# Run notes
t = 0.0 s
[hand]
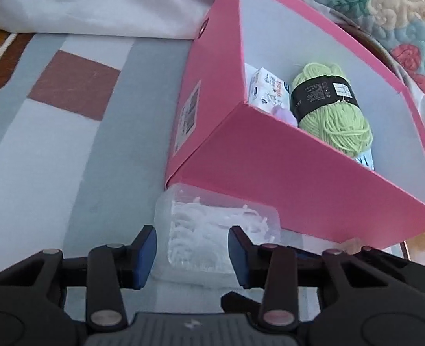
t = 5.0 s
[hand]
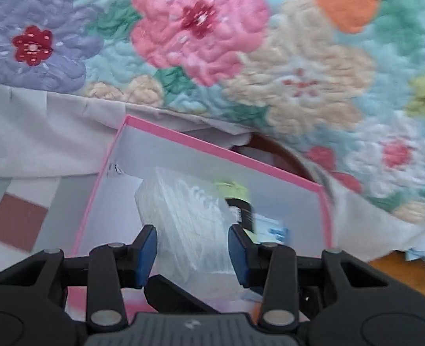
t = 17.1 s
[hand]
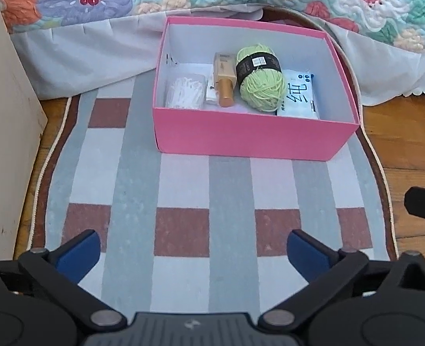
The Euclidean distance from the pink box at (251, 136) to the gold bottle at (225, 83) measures 11.2 centimetres.
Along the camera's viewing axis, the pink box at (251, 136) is 40.3 centimetres out.
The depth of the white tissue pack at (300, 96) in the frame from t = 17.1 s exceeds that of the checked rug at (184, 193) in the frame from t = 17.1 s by 7.8 centimetres.
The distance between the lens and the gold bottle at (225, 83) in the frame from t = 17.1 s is 45.7 centimetres.
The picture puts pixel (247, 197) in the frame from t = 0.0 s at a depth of 21.1 centimetres.
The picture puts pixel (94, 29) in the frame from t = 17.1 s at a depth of 42.6 centimetres.
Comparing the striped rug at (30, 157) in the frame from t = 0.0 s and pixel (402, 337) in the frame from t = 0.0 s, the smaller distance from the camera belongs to pixel (402, 337) in the frame from t = 0.0 s.
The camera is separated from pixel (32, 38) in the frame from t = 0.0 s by 22.4 centimetres.
